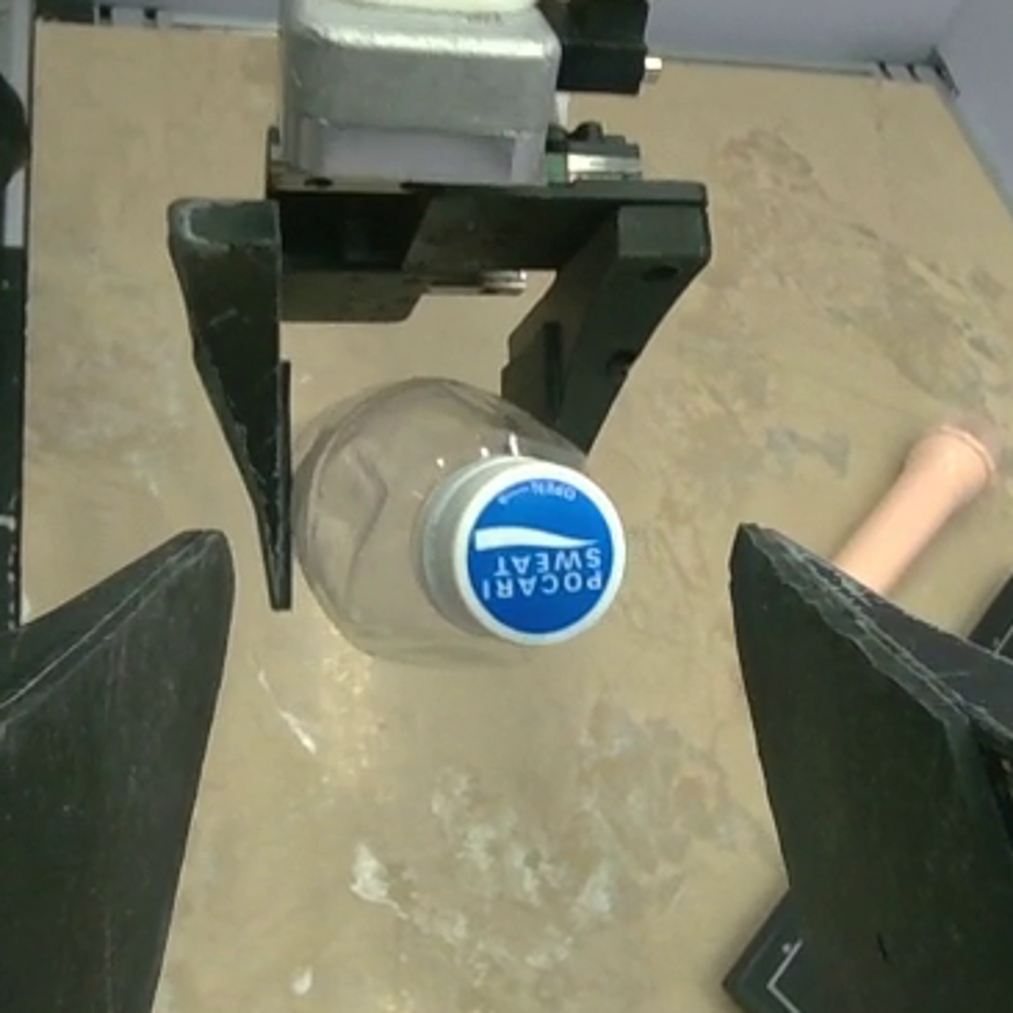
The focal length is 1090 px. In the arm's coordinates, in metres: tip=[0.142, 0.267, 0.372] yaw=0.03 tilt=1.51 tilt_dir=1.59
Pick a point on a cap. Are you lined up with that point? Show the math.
Cap: pixel (518, 532)
Spot straight below the gripper: (444, 623)
Gap right in the image: about 0.009 m
Gap up in the image: about 0.013 m
Image right, in the arm's axes = (cos(yaw), sin(yaw)) = (cos(0.03), sin(0.03)) = (1.000, 0.030)
Image up, in the arm's axes = (-sin(yaw), cos(yaw)) = (-0.030, 1.000)
Move = gap right * image right + gap up * image up = 0.009 * (1.000, 0.030) + 0.013 * (-0.030, 1.000) = (0.009, 0.013) m
Target = tip + move = (0.142, 0.267) + (0.009, 0.013) = (0.151, 0.280) m
Distance to move = sqrt(0.009^2 + 0.013^2) = 0.016 m
Lined up (within 0.02 m)? 0.016 < 0.02, so yes
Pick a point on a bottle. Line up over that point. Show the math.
Bottle: pixel (458, 538)
Spot straight below the gripper: (444, 623)
Gap right in the image: about 0.000 m
Gap up in the image: about 0.010 m
Image right, in the arm's axes = (cos(yaw), sin(yaw)) = (cos(0.03), sin(0.03)) = (1.000, 0.030)
Image up, in the arm's axes = (-sin(yaw), cos(yaw)) = (-0.030, 1.000)
Move = gap right * image right + gap up * image up = 0.000 * (1.000, 0.030) + 0.010 * (-0.030, 1.000) = (0.000, 0.010) m
Target = tip + move = (0.142, 0.267) + (0.000, 0.010) = (0.142, 0.277) m
Distance to move = sqrt(0.000^2 + 0.010^2) = 0.010 m
Lined up before moving (within 0.02 m)? 0.010 < 0.02, so yes
